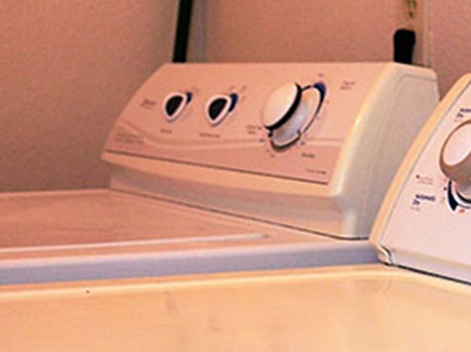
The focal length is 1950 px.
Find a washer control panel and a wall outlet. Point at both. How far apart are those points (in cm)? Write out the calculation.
Washer control panel: pixel (274, 138), depth ~ 196.1 cm
Wall outlet: pixel (415, 14), depth ~ 214.5 cm
Difference in the image plane ~ 20.7 cm
Depth difference = 214.5 - 196.1 = 18.4 cm
Straight-line distance = sqrt(difference in the image plane**2 + depth difference**2) = sqrt(20.7**2 + 18.4**2) = 27.7 cm
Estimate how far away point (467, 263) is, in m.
1.657
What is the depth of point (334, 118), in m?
1.904
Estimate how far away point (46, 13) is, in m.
2.499
